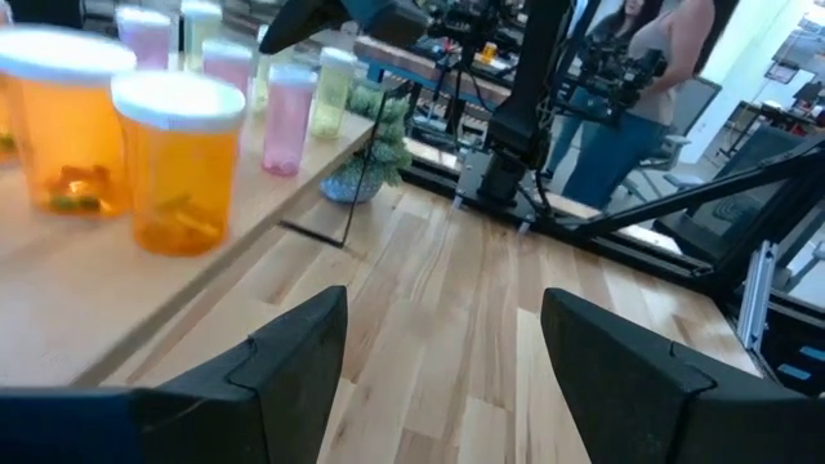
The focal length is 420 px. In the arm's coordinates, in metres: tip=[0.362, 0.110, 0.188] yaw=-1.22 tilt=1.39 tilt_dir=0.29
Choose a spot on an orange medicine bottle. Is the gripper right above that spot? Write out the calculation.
Orange medicine bottle: pixel (61, 62)
Going straight down, the gripper lands: below the image
Gap right in the image ~ -0.145 m
Gap up in the image ~ 0.074 m
Image right, in the arm's axes = (cos(yaw), sin(yaw)) = (cos(-1.22), sin(-1.22)) = (0.344, -0.939)
Image up, in the arm's axes = (-sin(yaw), cos(yaw)) = (0.939, 0.344)
Move = gap right * image right + gap up * image up = -0.145 * (0.344, -0.939) + 0.074 * (0.939, 0.344) = (0.020, 0.162) m
Target = tip + move = (0.362, 0.110) + (0.020, 0.162) = (0.382, 0.272) m
Distance to move = sqrt(0.020**2 + 0.162**2) = 0.163 m
Lined up (within 0.02 m)? 0.163 >= 0.02, so no
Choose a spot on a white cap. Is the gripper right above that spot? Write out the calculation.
White cap: pixel (182, 102)
Going straight down, the gripper lands: below the image
Gap right in the image ~ -0.101 m
Gap up in the image ~ 0.070 m
Image right, in the arm's axes = (cos(yaw), sin(yaw)) = (cos(-1.22), sin(-1.22)) = (0.344, -0.939)
Image up, in the arm's axes = (-sin(yaw), cos(yaw)) = (0.939, 0.344)
Move = gap right * image right + gap up * image up = -0.101 * (0.344, -0.939) + 0.070 * (0.939, 0.344) = (0.031, 0.119) m
Target = tip + move = (0.362, 0.110) + (0.031, 0.119) = (0.393, 0.229) m
Distance to move = sqrt(0.031**2 + 0.119**2) = 0.123 m
Lined up (within 0.02 m)? 0.123 >= 0.02, so no
